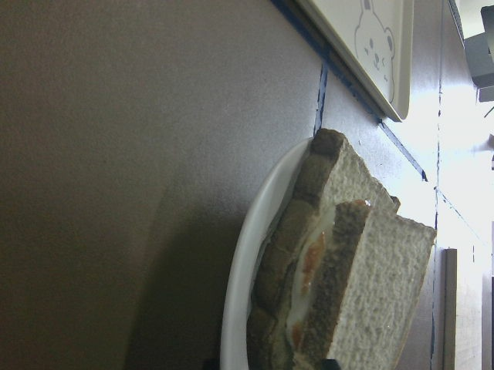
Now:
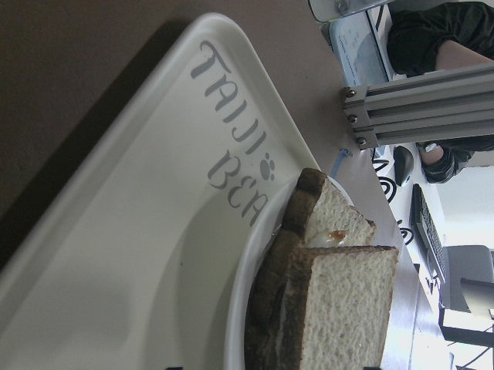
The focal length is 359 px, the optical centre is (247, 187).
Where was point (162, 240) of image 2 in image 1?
out of view
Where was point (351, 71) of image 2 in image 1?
out of view
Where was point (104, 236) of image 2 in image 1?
out of view
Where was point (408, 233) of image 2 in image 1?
out of view
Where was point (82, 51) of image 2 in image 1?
out of view
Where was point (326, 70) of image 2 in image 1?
out of view
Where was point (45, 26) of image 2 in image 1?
out of view
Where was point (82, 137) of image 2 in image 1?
out of view
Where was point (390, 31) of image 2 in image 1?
out of view
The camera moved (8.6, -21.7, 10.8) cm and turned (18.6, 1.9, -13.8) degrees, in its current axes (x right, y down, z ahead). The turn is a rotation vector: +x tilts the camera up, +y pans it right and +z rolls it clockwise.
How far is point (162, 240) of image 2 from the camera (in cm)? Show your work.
In image 1: out of view, so can't triangulate
Depth ≈ 17.8 cm
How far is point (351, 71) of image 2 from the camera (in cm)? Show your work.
In image 1: out of view, so can't triangulate
Depth ≈ 62.1 cm
